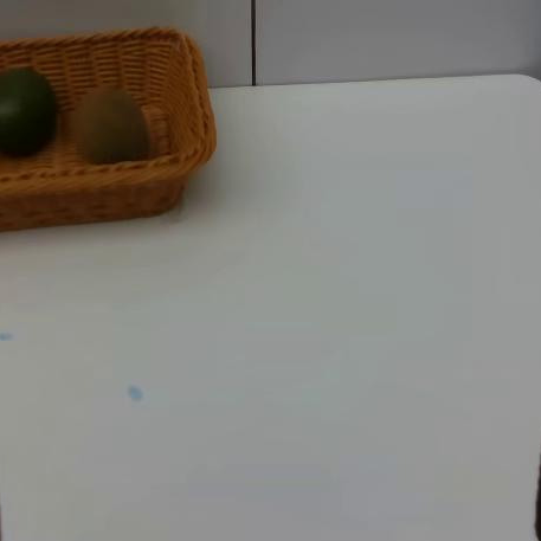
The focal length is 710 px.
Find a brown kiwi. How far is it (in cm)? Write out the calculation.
Location: (109, 121)
Endpoints: (75, 129), (143, 120)
Size in the image = √((143 − 75)² + (129 − 120)²) = 69 px
Physical size ≈ 5.2 cm
Depth = focal length × physical size ÷ size in the image = 710 × 5.2 ÷ 69 = 53.5 cm
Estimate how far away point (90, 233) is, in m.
0.548
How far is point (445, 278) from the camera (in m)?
0.515
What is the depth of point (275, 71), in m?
0.673
